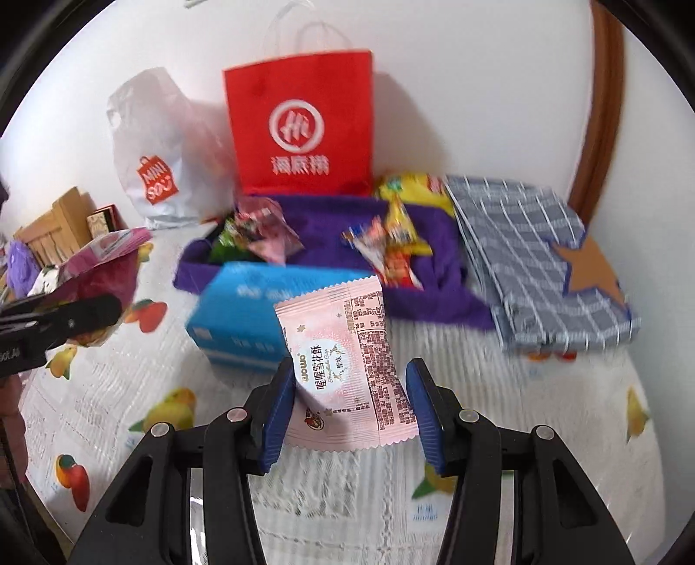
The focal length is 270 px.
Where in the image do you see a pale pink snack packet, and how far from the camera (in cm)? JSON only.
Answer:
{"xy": [343, 360], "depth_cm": 10.5}

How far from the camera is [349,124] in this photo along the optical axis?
1.067 ft

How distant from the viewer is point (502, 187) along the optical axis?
0.399 m

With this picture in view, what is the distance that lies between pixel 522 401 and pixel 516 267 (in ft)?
0.532

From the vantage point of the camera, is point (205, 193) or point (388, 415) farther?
point (205, 193)

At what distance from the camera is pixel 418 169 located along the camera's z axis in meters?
0.469

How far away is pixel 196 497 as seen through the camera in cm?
13.1

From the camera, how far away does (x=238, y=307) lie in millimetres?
201

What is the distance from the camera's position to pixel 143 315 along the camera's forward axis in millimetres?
268

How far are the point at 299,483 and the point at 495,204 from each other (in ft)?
1.517

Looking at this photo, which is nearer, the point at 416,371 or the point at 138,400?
the point at 416,371

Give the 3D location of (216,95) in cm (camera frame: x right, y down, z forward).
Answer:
(-27.3, -40.0, 37.1)

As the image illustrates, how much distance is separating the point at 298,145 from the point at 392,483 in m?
0.431

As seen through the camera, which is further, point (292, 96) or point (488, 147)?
point (488, 147)

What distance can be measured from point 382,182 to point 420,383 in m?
0.403

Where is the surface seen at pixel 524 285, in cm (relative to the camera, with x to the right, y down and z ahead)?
(19.0, -1.1, 25.4)

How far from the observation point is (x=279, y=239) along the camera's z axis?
320mm

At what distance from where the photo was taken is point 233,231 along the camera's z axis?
0.302 m

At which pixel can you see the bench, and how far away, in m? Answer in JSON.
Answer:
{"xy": [536, 406], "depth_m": 0.189}
